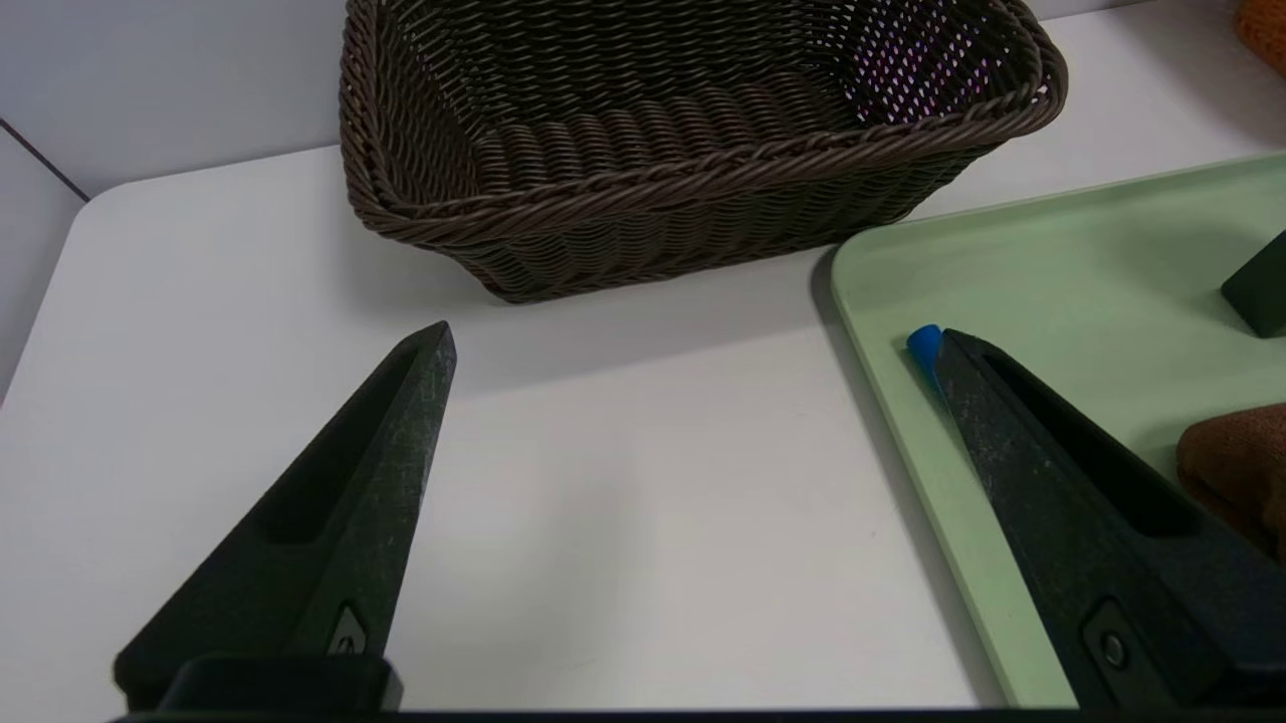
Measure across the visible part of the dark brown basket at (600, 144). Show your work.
Actual size ≈ 26.3 cm
Edges: (343, 151), (989, 151)
Size in the image = 989 - 343 = 646 px
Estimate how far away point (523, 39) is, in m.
0.367
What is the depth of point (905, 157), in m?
0.254
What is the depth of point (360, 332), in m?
0.341
